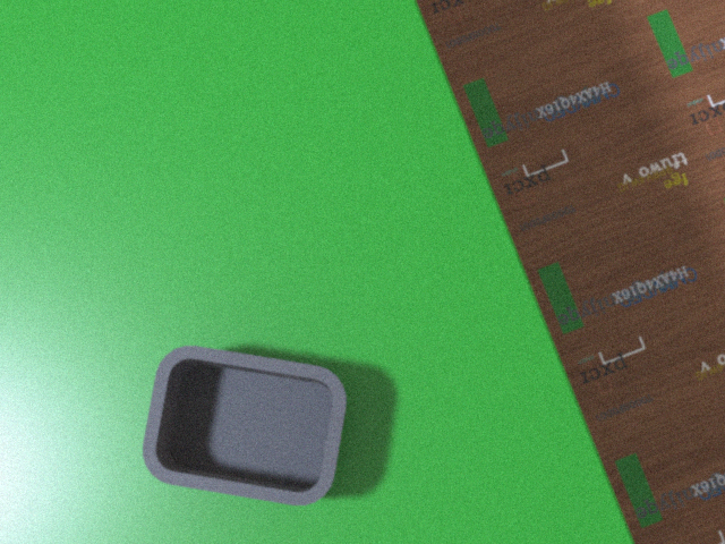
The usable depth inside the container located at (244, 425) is 59 mm.
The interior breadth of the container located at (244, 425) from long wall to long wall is 63 mm.
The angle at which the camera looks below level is 83°.
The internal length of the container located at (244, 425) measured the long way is 93 mm.
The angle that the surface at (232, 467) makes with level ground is 0°.
